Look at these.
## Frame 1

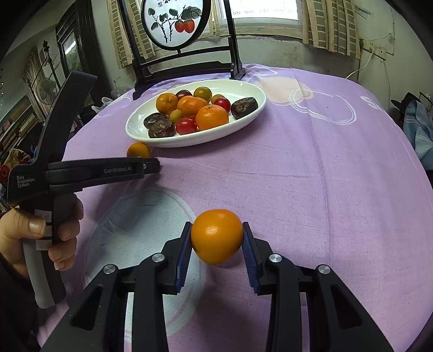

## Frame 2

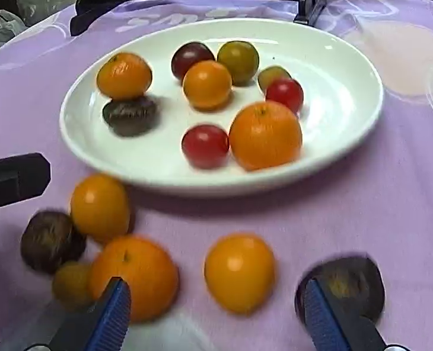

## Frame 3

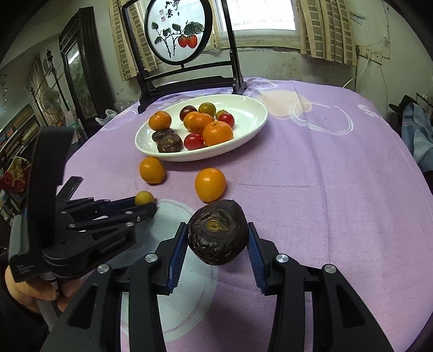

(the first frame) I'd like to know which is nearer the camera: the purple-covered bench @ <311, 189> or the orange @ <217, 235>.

the orange

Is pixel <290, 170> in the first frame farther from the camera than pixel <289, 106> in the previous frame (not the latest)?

no

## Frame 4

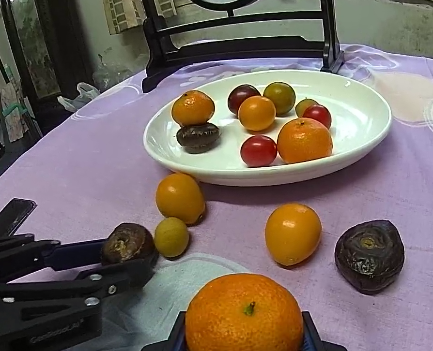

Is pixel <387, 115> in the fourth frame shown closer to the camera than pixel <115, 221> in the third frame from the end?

no

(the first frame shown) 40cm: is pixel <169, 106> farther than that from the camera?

no

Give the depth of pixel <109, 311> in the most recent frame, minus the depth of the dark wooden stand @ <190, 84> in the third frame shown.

-28.7cm

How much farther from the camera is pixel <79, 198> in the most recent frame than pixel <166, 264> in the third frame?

23.5cm

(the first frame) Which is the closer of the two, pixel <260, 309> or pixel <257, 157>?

pixel <260, 309>

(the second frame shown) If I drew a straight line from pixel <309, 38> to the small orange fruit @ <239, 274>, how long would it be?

26.1cm

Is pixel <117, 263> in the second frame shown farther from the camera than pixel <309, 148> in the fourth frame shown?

no

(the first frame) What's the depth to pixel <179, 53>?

38.0cm

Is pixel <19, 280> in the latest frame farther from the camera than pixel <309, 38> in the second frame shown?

no

